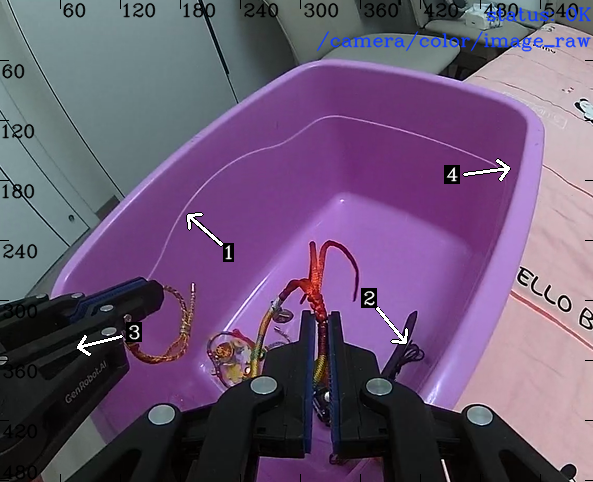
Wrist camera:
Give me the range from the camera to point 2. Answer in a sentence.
In this image, the depth of point 2 is roughly 0.290 m.
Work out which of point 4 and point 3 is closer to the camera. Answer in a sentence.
Looking at point 4 and point 3, what sits nearer the lens is point 3.
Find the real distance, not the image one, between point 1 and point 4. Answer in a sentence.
Point 1 and point 4 are 0.283 m apart.
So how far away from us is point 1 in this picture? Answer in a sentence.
Point 1 is at a depth of 0.276 m.
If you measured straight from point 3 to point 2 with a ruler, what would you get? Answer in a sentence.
The Euclidean distance from point 3 to point 2 measures 0.277 m.
